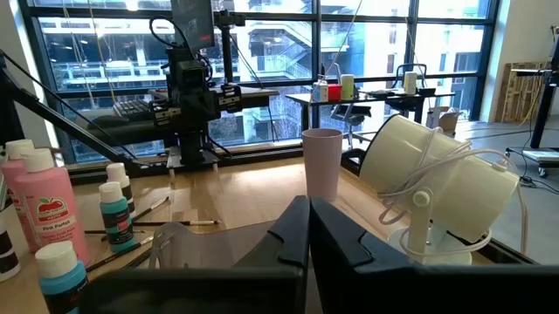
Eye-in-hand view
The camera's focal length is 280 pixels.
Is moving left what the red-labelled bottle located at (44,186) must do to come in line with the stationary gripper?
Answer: No
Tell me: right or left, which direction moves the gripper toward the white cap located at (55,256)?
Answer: Left
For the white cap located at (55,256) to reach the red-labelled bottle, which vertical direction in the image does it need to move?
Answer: Up
